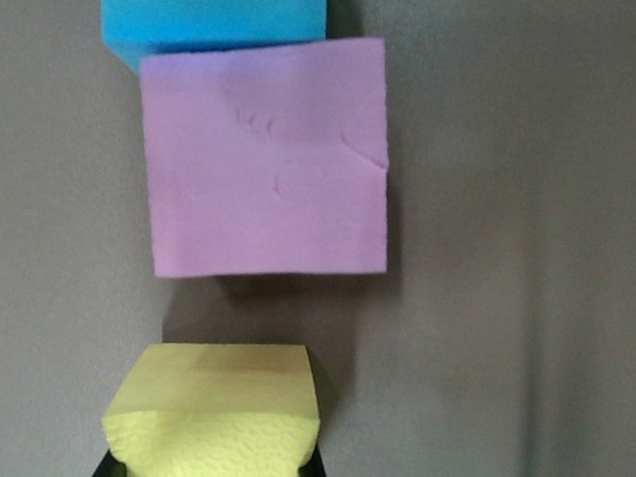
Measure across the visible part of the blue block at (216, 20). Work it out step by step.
Physical size ≈ 5.8 cm
Opposite edges: (101, 20), (325, 20)
Size in pixels = 325 - 101 = 224 px
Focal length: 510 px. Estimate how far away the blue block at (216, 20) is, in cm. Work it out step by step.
Depth = focal length × physical size / size in pixels = 510 × 5.8 / 224 = 13.2 cm
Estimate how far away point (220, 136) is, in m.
0.134
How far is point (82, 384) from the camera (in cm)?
20.8
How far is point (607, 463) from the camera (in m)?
0.197
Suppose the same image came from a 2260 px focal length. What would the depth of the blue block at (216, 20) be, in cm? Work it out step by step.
Depth = focal length × physical size / size in pixels = 2260 × 5.8 / 224 = 58.5 cm
